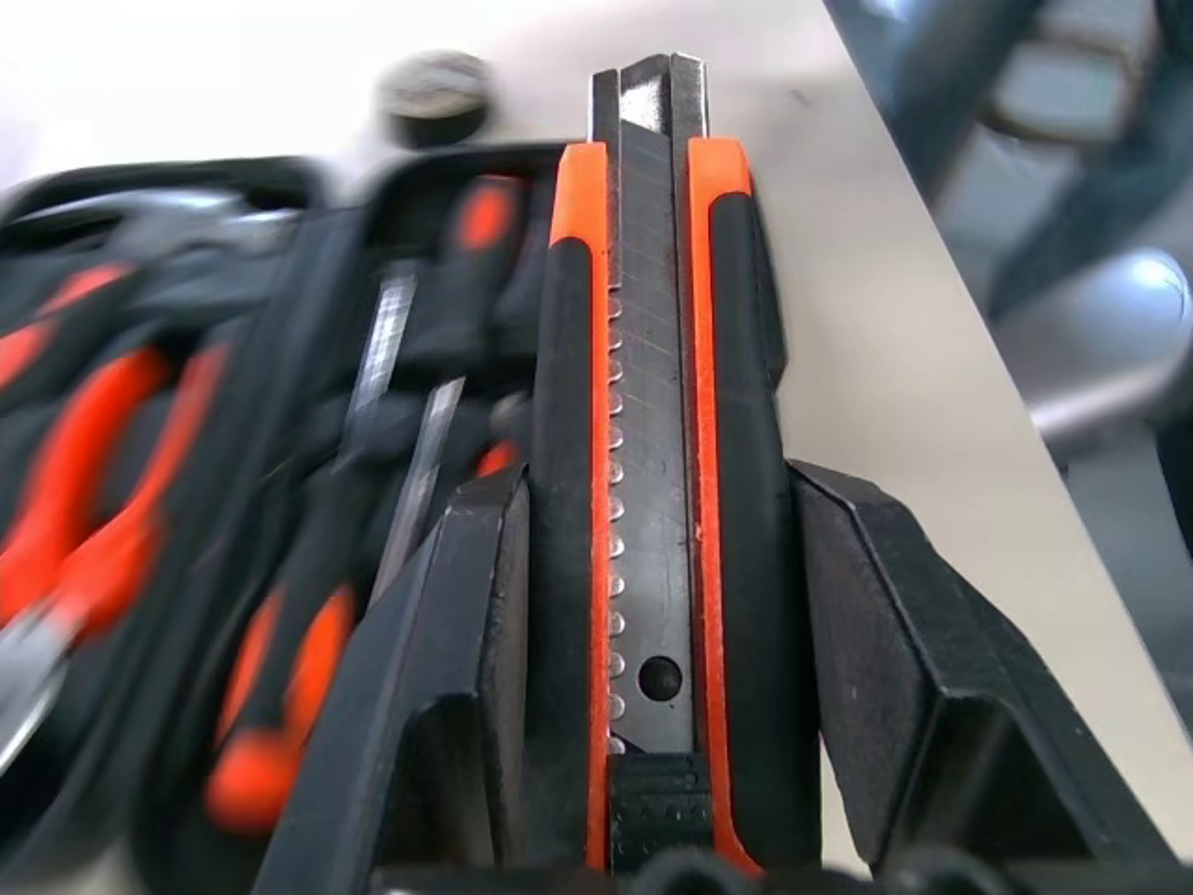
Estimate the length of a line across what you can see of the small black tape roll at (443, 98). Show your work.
Real size ≈ 4.1 cm
Endpoints: (383, 110), (489, 89)
Size in the image = √((489 − 383)² + (110 − 89)²) = 108 px
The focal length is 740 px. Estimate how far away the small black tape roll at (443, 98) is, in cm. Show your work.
Depth = focal length × real size / size in the image = 740 × 4.1 / 108 = 28.1 cm
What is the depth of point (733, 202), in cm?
10.9
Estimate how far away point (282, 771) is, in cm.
15.6
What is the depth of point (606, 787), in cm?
7.5
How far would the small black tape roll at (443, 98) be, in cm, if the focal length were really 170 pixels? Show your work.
Depth = focal length × real size / size in the image = 170 × 4.1 / 108 = 6.5 cm
